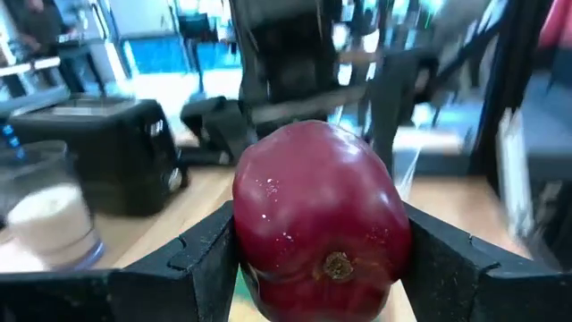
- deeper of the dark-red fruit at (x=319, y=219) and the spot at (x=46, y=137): spot at (x=46, y=137)
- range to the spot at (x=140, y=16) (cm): 419.3
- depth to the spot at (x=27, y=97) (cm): 298.2
